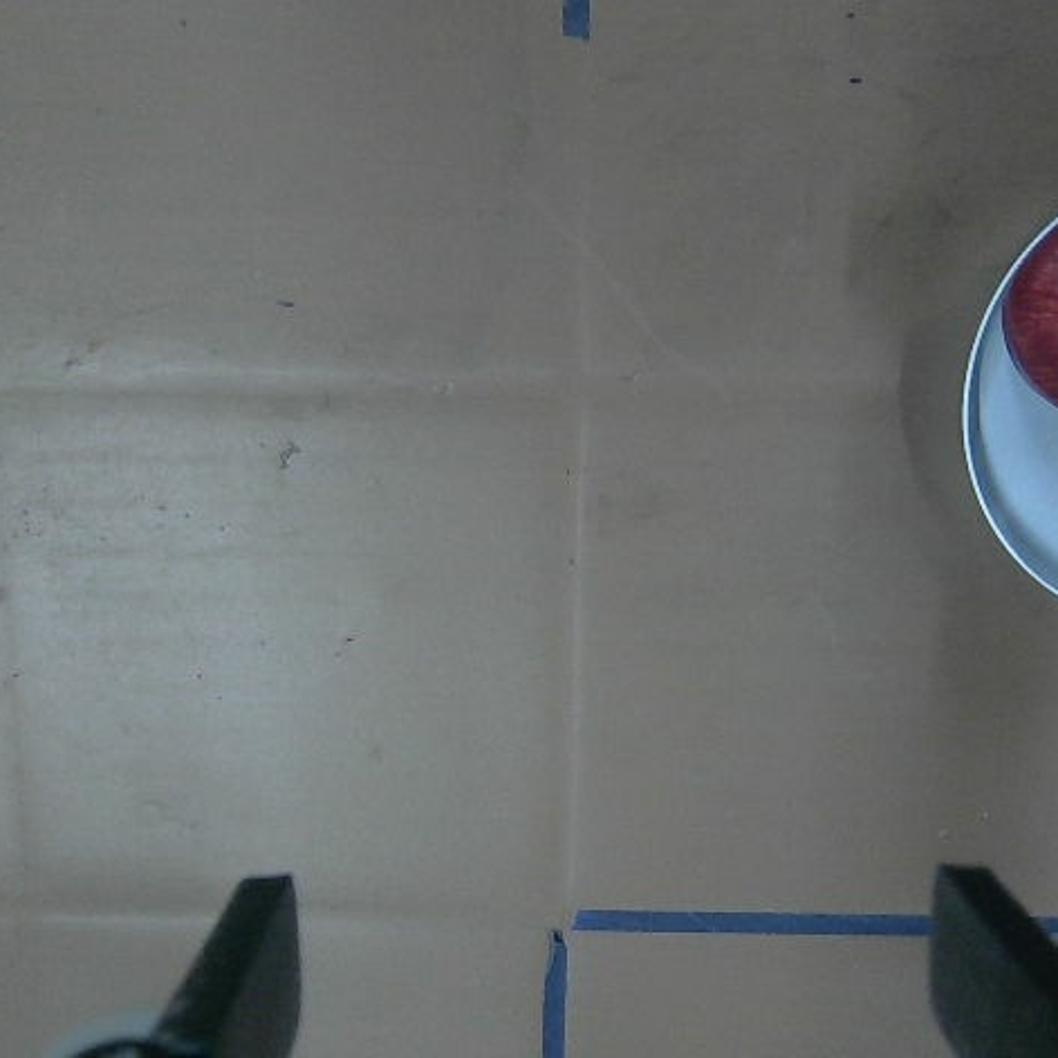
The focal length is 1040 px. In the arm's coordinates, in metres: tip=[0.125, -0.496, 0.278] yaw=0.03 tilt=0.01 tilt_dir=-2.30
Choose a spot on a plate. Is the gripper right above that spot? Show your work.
Plate: pixel (1027, 451)
Spot straight below the gripper: (570, 590)
Error right in the picture ≈ 0.181 m
Error up in the picture ≈ 0.055 m
Picture right, in the arm's axes = (cos(yaw), sin(yaw)) = (cos(0.03), sin(0.03)) = (1.000, 0.030)
Picture up, in the arm's axes = (-sin(yaw), cos(yaw)) = (-0.030, 1.000)
Move = error right × picture right + error up × picture up = 0.181 × (1.000, 0.030) + 0.055 × (-0.030, 1.000) = (0.179, 0.060) m
Target = tip + move = (0.125, -0.496) + (0.179, 0.060) = (0.304, -0.436) m
Distance to move = √(0.179² + 0.060²) = 0.189 m
Lined up (within 0.02 m)? 0.189 ≥ 0.02, so no
